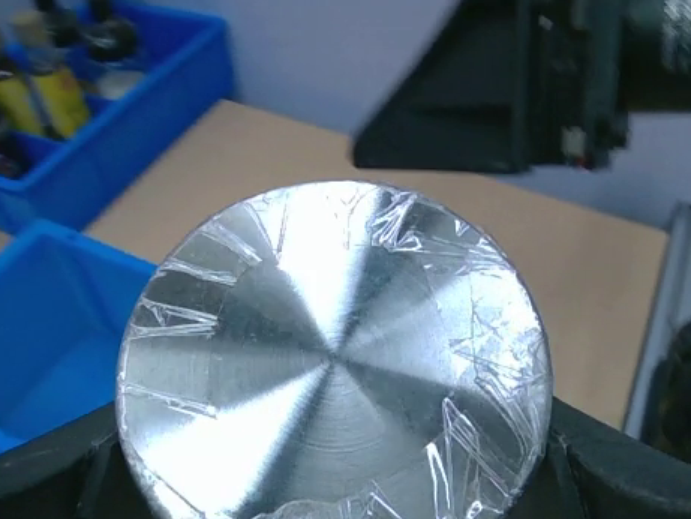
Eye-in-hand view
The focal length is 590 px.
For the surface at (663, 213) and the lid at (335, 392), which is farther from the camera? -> The surface at (663, 213).
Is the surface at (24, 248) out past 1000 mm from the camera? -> No.
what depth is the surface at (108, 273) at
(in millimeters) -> 426 mm.
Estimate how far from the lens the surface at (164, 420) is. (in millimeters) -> 85 mm.
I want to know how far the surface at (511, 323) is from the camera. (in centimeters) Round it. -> 9 cm.
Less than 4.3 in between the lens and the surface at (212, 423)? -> Yes.
